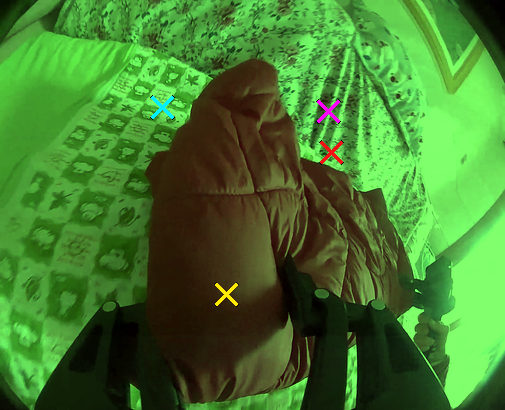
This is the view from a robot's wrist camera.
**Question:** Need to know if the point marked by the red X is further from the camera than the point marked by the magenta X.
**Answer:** yes

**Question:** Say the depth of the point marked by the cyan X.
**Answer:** ~279 mm

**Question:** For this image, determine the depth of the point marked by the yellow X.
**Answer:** ~78 mm

